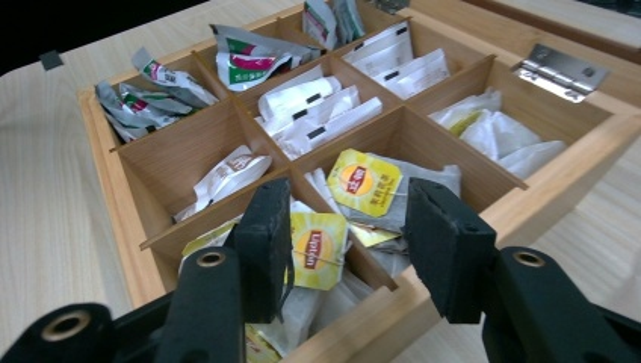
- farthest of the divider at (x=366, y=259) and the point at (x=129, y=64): The point at (x=129, y=64)
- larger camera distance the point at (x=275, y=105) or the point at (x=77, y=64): The point at (x=77, y=64)
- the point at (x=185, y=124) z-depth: 7 inches
